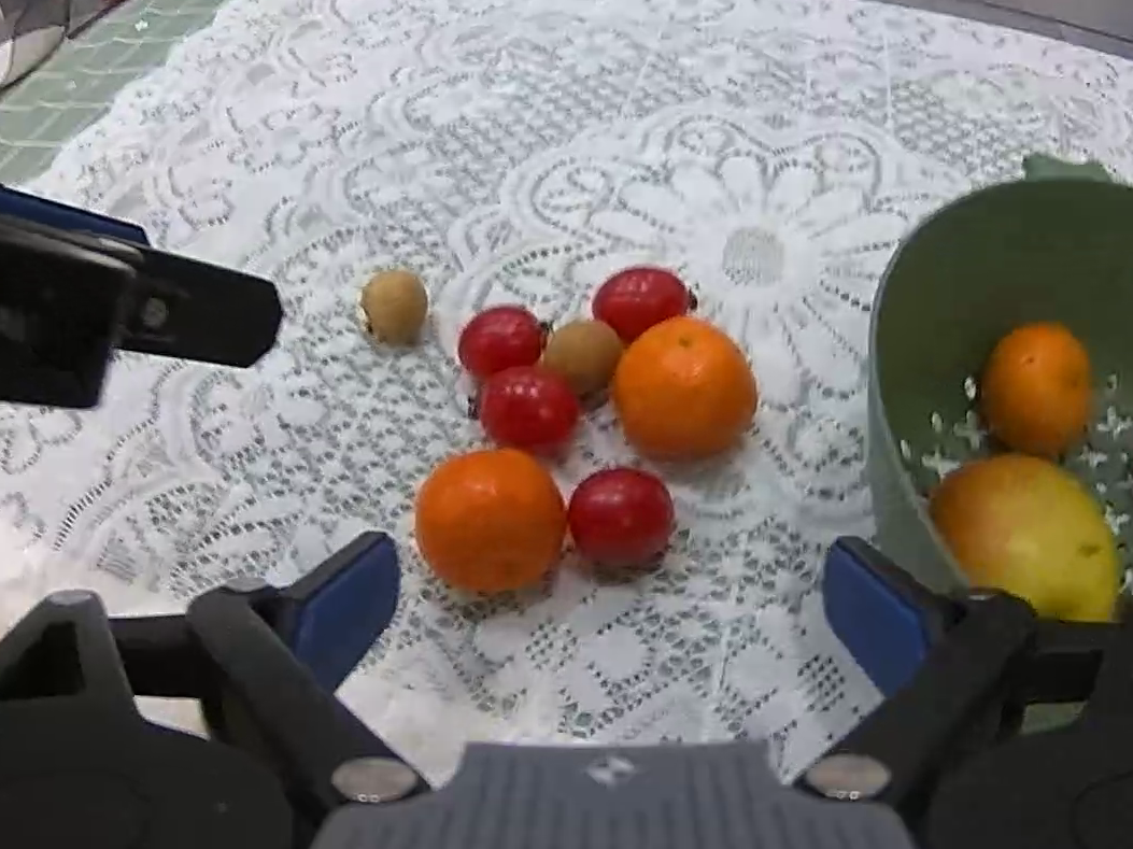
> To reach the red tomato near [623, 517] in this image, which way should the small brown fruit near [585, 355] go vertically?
down
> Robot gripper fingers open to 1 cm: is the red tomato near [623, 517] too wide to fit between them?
yes
